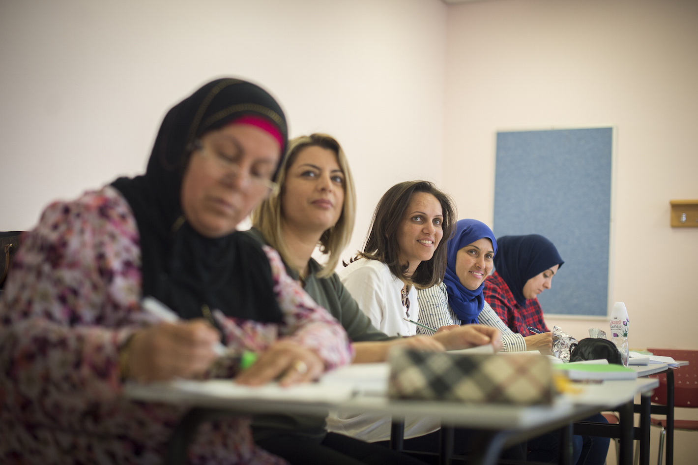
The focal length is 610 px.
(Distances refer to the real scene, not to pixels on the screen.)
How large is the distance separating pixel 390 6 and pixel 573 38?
1662 millimetres

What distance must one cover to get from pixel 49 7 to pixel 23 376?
1.83 m

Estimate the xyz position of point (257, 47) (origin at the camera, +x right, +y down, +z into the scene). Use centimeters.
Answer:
(-48, -96, 317)

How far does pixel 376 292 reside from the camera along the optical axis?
218cm

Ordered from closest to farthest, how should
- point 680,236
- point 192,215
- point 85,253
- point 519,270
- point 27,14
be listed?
point 85,253 → point 192,215 → point 27,14 → point 519,270 → point 680,236

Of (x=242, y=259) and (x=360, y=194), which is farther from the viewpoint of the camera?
(x=360, y=194)

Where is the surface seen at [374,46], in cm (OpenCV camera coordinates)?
(18, -132, 430)

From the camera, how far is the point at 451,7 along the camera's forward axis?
5.50m

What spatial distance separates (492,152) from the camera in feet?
17.3

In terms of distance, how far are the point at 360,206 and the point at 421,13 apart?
195 centimetres

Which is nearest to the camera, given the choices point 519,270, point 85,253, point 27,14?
point 85,253

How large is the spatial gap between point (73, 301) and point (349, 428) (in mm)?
1274

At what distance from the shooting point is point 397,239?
254cm

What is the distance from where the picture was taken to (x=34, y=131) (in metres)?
2.20

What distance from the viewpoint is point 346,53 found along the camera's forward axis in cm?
396

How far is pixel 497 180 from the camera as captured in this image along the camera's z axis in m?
5.19

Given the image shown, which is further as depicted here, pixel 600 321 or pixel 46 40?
pixel 600 321

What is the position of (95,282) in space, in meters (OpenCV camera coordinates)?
(-0.36, 0.07, 0.87)

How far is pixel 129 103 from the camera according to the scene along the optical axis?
2494 millimetres

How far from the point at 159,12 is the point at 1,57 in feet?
2.37

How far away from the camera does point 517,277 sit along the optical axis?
12.1ft

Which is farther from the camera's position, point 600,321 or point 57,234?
point 600,321

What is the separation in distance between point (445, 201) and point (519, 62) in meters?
3.02
